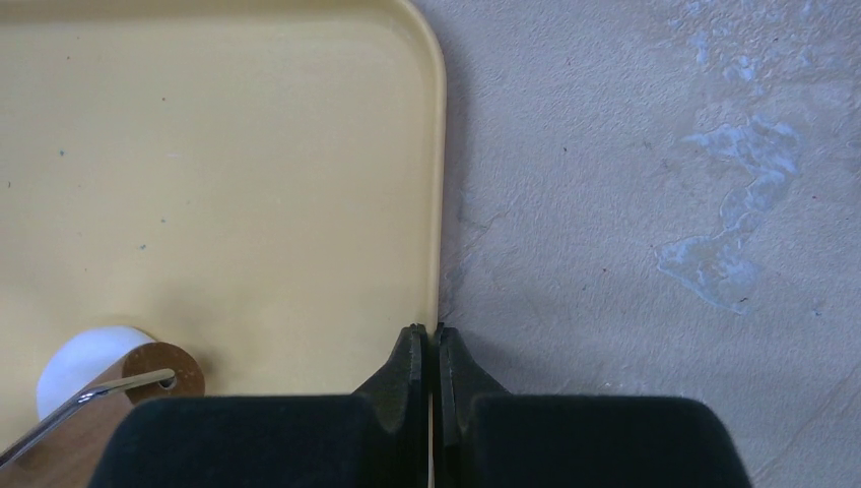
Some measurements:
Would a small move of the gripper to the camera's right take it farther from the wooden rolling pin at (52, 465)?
yes

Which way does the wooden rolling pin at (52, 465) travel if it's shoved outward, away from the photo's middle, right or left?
left

